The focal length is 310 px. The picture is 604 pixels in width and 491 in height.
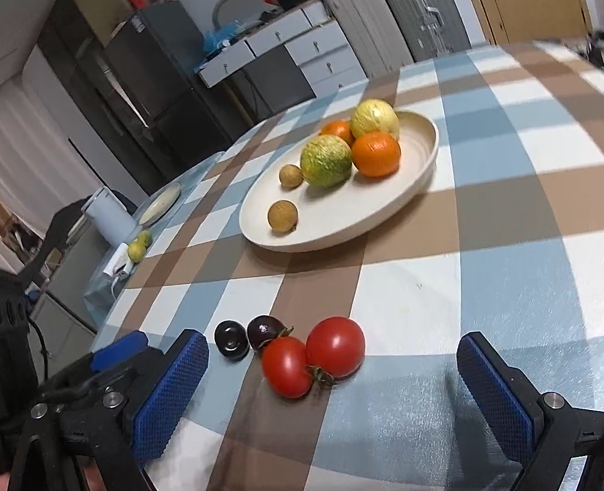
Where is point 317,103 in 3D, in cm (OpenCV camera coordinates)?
(2.6, -28.2, 56.4)

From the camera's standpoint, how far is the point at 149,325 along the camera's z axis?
30.9cm

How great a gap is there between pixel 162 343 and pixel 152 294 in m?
0.106

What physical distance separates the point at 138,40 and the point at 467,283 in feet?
8.009

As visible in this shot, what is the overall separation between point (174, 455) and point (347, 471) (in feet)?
0.436

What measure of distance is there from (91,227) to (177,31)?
160.1cm

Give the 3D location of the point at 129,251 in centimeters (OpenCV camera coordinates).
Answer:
(-47.4, 1.6, 74.4)

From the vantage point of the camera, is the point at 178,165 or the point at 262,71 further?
the point at 178,165

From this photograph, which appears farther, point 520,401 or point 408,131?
point 408,131

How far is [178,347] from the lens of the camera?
9.9 cm

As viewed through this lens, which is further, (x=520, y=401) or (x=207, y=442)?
(x=207, y=442)

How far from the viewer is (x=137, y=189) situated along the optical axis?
2915mm

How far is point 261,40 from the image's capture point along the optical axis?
1.547m

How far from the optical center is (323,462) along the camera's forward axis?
12.3 centimetres

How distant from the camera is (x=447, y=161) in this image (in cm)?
23.3

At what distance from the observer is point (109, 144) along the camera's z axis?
251.3 centimetres

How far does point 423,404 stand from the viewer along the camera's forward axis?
12.0 cm
